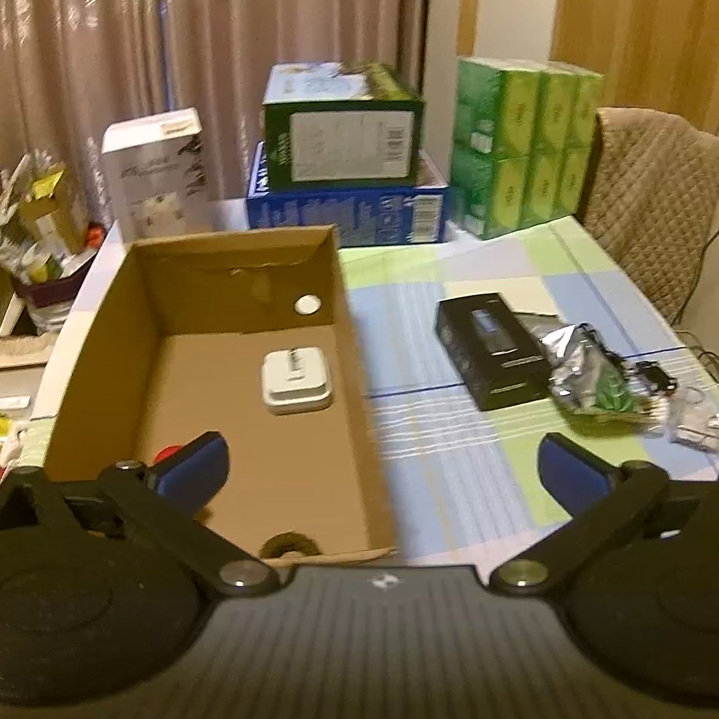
Prompt: Who is nearer to the camera, the quilted chair cover at <657, 183> or the white charger at <296, 376>?
(A) the quilted chair cover (B) the white charger
Response: (B) the white charger

Prompt: Who is nearer to the camera, the black box at <501, 364> or the cardboard box at <341, 123>?
(A) the cardboard box (B) the black box
Response: (B) the black box

Prompt: What width must the gripper clear to close on the white charger at <296, 376>?
(A) 237mm (B) 99mm (C) 64mm (D) 153mm
Response: (C) 64mm

